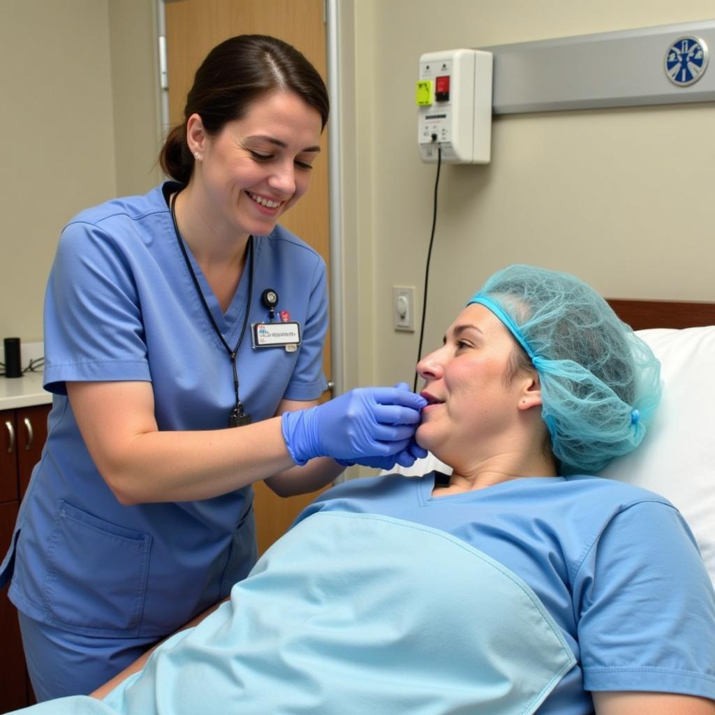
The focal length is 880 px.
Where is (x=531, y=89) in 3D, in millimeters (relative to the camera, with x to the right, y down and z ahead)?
(401, -621, 2027)

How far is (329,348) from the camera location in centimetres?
257

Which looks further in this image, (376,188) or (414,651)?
(376,188)

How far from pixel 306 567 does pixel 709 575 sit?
58cm

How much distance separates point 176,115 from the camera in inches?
113

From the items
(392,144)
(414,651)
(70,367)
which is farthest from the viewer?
(392,144)

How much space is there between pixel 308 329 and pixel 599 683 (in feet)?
2.71

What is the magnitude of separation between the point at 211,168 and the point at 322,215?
44.7 inches

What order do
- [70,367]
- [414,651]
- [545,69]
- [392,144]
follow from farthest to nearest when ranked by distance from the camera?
[392,144] > [545,69] > [70,367] > [414,651]

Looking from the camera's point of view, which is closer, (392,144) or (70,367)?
(70,367)

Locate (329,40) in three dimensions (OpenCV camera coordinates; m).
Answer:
(-0.08, -0.87, 2.41)

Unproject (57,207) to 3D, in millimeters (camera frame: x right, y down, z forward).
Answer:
(-1023, -513, 2990)

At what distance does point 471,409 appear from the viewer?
4.45 feet

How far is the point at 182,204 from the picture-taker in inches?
59.1

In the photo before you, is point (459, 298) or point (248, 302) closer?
point (248, 302)

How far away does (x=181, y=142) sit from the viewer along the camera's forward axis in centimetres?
157

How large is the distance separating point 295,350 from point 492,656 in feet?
2.26

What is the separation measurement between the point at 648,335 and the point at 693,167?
0.45 meters

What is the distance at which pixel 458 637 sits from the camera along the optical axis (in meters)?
1.09

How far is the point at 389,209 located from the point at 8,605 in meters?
1.49

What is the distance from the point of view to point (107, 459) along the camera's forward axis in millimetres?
1301

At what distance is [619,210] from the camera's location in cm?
197

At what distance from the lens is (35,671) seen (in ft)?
4.97
